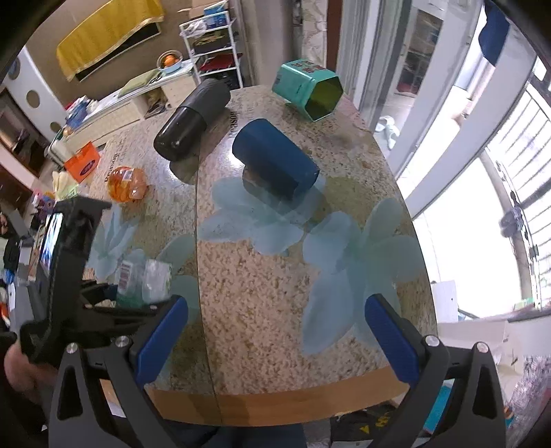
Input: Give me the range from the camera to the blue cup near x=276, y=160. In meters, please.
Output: Around 0.259m.
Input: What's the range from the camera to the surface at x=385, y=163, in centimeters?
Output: Approximately 31.8cm.
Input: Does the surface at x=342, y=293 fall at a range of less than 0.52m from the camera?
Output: yes
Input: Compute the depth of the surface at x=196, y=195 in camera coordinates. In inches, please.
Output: Maybe 12.5in.
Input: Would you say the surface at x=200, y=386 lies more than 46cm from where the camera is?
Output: no
